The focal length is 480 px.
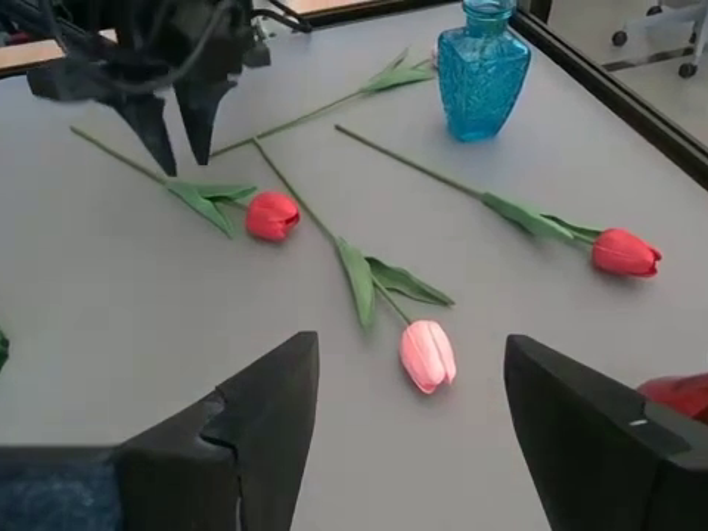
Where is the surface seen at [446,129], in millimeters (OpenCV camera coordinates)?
(97, -143, 496)

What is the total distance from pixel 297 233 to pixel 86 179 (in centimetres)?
23.6

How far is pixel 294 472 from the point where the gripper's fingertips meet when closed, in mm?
39

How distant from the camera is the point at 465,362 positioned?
0.321 meters

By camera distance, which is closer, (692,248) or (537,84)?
(692,248)

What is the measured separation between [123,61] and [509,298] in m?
0.326

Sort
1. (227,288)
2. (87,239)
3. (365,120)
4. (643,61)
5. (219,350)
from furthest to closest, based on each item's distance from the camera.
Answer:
1. (643,61)
2. (365,120)
3. (87,239)
4. (227,288)
5. (219,350)

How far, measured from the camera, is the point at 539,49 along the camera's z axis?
1.953ft

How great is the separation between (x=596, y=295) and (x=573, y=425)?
310 millimetres

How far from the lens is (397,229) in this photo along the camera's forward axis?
0.408 metres

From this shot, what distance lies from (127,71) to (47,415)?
0.794 ft

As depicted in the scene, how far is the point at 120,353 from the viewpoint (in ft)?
1.135

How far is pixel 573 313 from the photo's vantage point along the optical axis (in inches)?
13.37

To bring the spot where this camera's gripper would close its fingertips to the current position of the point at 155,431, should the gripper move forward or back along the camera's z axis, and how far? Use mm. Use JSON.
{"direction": "back", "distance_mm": 46}

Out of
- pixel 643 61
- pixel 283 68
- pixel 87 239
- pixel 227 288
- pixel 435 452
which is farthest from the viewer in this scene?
pixel 643 61

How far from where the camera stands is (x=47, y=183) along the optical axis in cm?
48.0

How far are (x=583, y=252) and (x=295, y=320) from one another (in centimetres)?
23.4

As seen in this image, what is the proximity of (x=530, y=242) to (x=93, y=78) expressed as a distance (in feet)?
1.126

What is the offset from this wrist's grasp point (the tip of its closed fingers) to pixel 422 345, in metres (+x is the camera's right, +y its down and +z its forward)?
(0.030, 0.032, 0.195)

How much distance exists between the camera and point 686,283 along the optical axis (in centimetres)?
34.9

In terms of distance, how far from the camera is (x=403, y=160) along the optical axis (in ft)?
1.528

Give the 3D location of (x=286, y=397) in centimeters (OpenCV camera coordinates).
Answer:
(-1.1, 2.1, 7.7)

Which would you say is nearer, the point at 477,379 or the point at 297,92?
the point at 477,379

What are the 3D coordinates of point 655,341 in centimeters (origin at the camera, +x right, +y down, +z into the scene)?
(20.9, 5.3, 31.9)

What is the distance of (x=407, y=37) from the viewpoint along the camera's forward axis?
61.7cm

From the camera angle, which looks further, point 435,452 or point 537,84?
point 537,84

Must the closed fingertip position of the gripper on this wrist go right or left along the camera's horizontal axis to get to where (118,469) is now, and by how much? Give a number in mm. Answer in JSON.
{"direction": "left", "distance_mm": 32}
